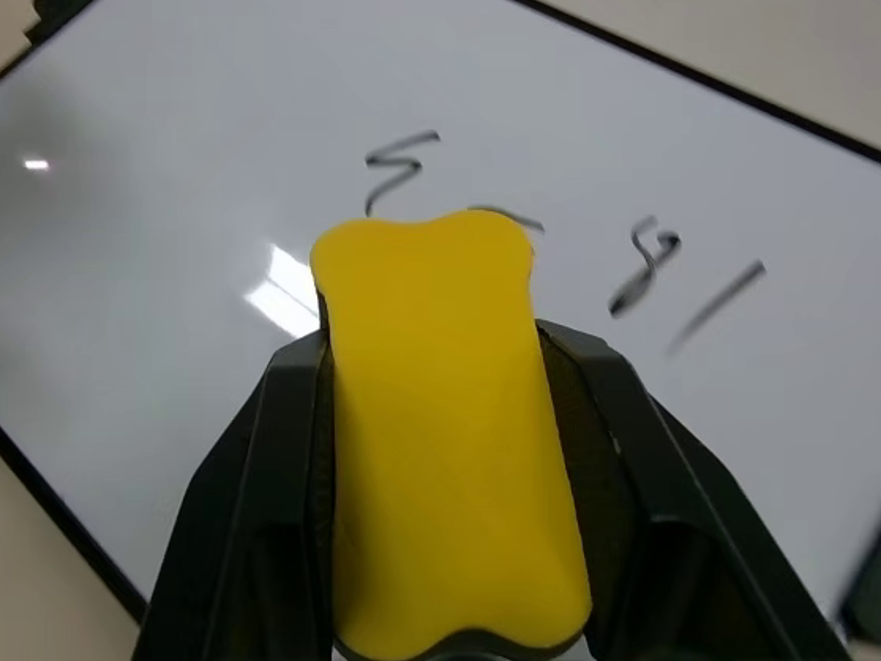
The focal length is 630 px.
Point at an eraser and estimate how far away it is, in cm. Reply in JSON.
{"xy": [442, 418], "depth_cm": 8.4}
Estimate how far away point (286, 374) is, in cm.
8.1
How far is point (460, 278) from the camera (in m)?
0.096
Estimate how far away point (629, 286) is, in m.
0.164
